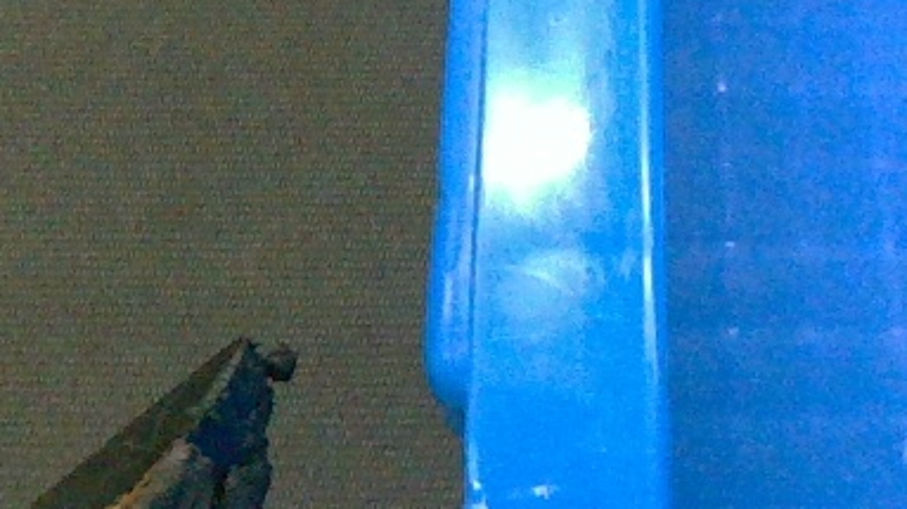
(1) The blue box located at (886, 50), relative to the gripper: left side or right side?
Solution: Right
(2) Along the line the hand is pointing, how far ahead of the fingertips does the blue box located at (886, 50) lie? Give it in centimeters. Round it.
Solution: 17 cm
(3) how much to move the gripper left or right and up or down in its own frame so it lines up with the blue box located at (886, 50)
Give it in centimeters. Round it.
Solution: Right 7 cm, down 4 cm
